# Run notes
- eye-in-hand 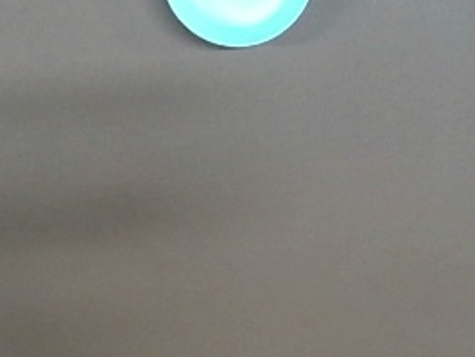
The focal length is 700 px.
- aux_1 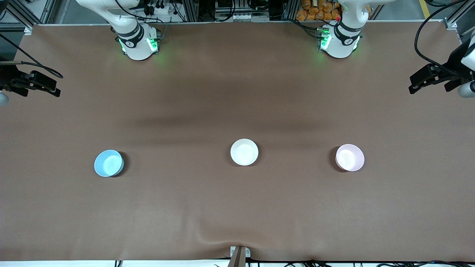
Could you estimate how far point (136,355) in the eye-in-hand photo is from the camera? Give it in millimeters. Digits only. 657
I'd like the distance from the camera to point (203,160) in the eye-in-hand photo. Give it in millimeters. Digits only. 610
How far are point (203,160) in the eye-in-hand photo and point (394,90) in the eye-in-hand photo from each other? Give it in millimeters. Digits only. 177
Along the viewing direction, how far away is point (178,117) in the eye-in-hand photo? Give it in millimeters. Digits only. 600
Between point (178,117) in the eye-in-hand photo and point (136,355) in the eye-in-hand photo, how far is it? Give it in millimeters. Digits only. 230
